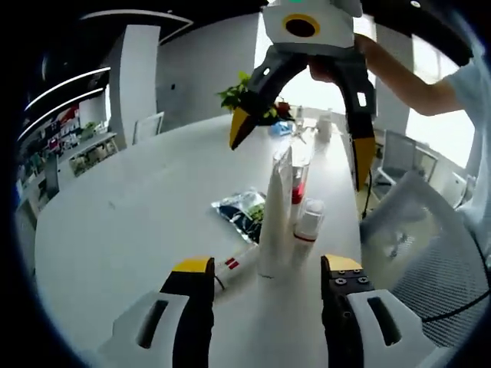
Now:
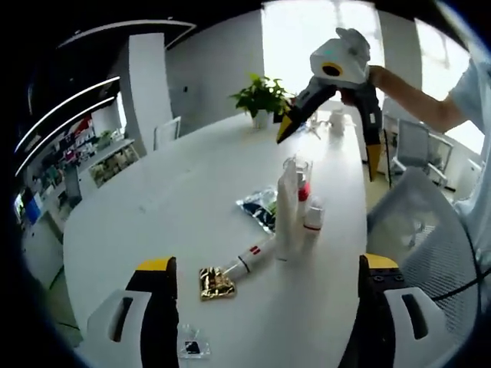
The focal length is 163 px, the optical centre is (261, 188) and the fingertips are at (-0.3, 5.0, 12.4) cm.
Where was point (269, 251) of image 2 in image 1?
[250, 264]
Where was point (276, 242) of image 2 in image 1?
[260, 252]
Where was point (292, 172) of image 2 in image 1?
[288, 165]
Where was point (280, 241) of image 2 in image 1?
[265, 251]
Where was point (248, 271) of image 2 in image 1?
[223, 289]
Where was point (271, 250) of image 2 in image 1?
[253, 262]
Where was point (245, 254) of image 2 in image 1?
[219, 268]
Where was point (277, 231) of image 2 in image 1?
[263, 237]
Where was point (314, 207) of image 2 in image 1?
[310, 212]
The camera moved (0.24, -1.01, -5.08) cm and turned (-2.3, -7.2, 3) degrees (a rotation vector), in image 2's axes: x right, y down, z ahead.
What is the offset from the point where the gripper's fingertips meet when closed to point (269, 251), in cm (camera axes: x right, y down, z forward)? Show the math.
Match in image 1: (250, 264)
Lens distortion: small
With the camera's turn undone = (250, 264) rotated by (2.3, 7.2, -3) degrees = (274, 256)
Parallax in x = 274 - 269 = 5 px, too small to triangulate
Depth ≈ 26.7 cm
Right of the camera ≈ 1.4 cm
Down from the camera ≈ 11.0 cm
Offset = (right, down, depth) - fingertips = (1.4, 11.0, 26.7) - (-0.3, 5.0, 12.4) = (1.7, 6.0, 14.3) cm
If I closed now, would that point be between the fingertips? no
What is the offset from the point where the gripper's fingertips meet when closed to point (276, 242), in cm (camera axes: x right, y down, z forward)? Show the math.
Match in image 1: (260, 252)
Lens distortion: small
With the camera's turn undone = (260, 252) rotated by (2.3, 7.2, -3) degrees = (284, 244)
Parallax in x = 284 - 276 = 8 px, too small to triangulate
Depth ≈ 21.5 cm
Right of the camera ≈ 2.1 cm
Down from the camera ≈ 7.5 cm
Offset = (right, down, depth) - fingertips = (2.1, 7.5, 21.5) - (-0.3, 5.0, 12.4) = (2.4, 2.5, 9.1) cm
If I closed now, would that point be between the fingertips? no
